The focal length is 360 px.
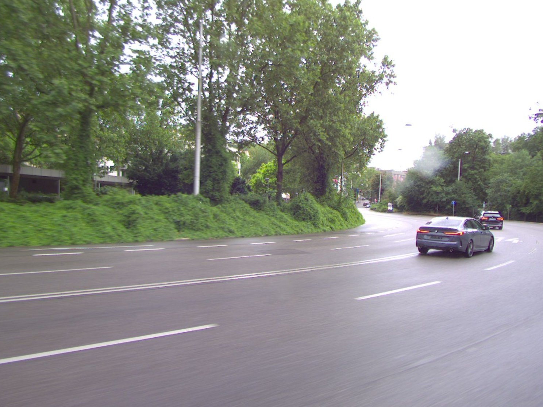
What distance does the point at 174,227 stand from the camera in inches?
763

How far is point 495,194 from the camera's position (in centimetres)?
6641

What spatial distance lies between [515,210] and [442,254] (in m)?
60.6

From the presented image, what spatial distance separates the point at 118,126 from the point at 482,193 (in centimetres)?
7165

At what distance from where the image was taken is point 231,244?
1513 cm

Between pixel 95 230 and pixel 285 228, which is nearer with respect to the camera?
pixel 95 230

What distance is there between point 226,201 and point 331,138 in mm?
12045

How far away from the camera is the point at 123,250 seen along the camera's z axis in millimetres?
13033

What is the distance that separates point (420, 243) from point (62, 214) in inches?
606

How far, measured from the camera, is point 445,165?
79685 mm

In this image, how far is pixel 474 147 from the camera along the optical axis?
81.9 metres

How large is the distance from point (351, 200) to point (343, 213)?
602 centimetres

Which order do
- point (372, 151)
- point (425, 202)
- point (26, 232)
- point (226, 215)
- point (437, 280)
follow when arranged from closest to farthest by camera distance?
1. point (437, 280)
2. point (26, 232)
3. point (226, 215)
4. point (372, 151)
5. point (425, 202)

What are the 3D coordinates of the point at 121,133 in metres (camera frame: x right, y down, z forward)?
(-20.62, -9.22, 48.56)

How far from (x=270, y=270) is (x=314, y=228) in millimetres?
19351

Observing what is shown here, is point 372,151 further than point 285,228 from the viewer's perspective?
Yes

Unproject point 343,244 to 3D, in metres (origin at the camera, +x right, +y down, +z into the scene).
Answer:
(3.22, 1.77, 16.24)

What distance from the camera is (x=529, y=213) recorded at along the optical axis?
59046 mm

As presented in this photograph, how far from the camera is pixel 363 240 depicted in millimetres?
18503

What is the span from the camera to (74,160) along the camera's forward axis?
19.2 metres

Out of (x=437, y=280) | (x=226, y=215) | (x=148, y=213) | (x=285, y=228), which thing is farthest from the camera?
(x=285, y=228)

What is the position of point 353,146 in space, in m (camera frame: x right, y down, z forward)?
(9.40, -6.29, 42.06)

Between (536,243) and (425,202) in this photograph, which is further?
(425,202)
